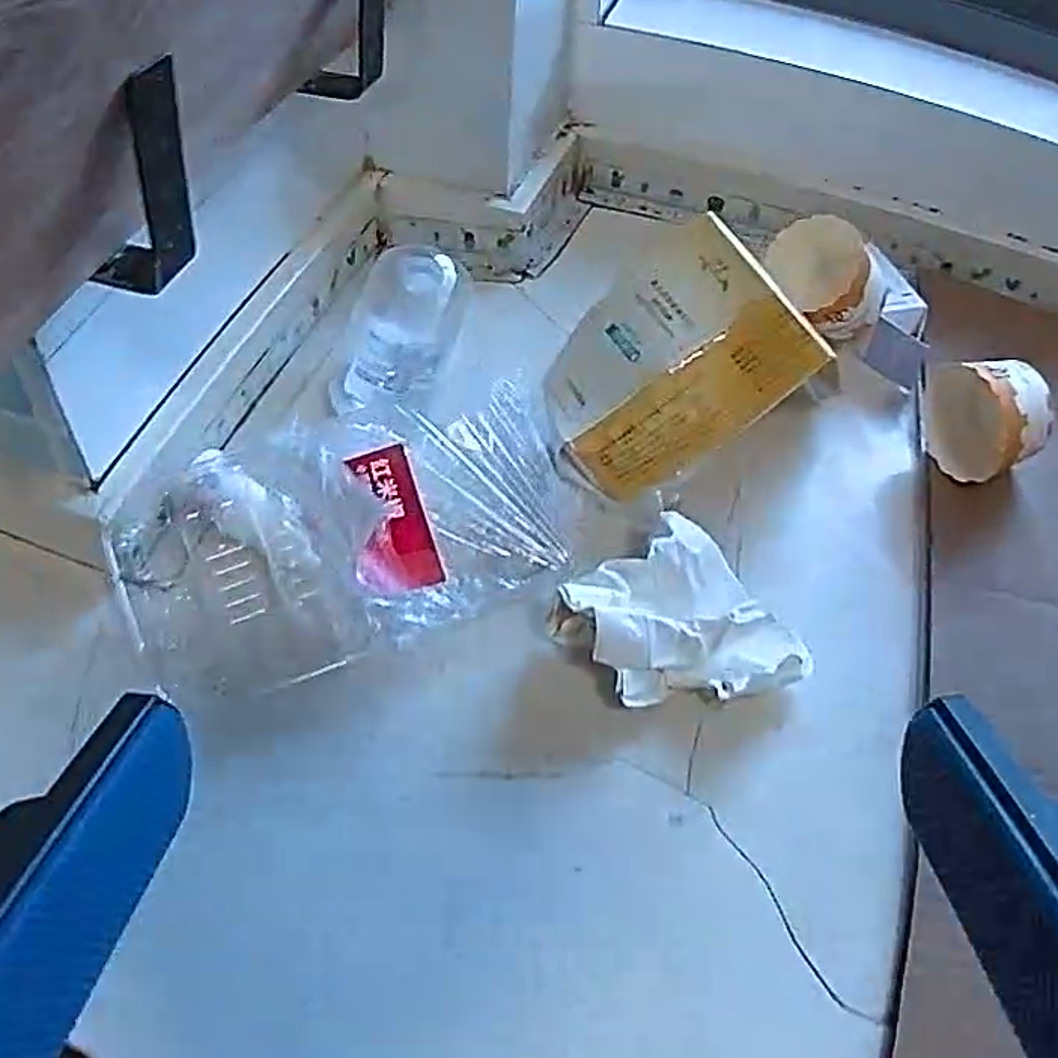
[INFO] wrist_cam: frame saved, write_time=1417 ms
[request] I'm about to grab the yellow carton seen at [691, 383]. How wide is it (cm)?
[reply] 12
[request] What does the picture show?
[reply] A gripper's two blue jaws face a pale tiled corner littered with clear plastic packaging, a yellow box, paper cups and a crumpled white tissue.
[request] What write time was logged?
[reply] The logged write time was 1417 ms.
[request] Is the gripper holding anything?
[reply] No, its jaws are open with nothing between their tips.
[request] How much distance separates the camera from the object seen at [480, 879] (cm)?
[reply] 30
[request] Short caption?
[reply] Discarded packaging in a room corner
